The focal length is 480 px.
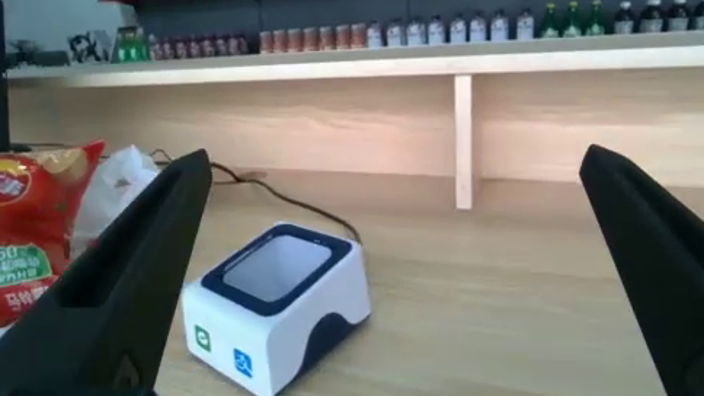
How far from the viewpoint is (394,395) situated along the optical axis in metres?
0.314

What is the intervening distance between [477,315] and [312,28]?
209.1cm

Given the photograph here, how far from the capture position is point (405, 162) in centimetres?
65.5

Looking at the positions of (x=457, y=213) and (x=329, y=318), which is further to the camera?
(x=457, y=213)

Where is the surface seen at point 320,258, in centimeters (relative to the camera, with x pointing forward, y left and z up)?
(34.5, 2.2, -4.3)

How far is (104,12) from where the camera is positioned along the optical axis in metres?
2.810

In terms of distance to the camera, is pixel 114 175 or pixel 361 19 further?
pixel 361 19

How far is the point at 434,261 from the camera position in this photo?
0.458m

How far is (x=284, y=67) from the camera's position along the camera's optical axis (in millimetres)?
565

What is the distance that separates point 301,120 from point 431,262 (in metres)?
0.328

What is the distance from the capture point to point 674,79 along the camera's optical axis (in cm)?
49.2

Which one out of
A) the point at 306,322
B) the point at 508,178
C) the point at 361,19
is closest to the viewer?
the point at 306,322

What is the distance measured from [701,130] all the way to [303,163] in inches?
19.95

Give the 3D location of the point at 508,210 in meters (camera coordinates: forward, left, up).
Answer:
(0.538, -0.179, -0.014)

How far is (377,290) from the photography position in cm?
42.5

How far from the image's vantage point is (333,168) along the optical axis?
0.704 m

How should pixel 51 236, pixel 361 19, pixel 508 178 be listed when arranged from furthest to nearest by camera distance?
pixel 361 19 > pixel 508 178 > pixel 51 236

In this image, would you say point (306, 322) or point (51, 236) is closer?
point (306, 322)

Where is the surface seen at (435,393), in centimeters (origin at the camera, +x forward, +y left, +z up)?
(31.2, -5.5, -12.8)

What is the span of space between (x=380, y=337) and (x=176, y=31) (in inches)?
103.43

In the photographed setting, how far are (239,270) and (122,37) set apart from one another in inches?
100.42

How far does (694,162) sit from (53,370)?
62.7 cm

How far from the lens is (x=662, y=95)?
0.502 m
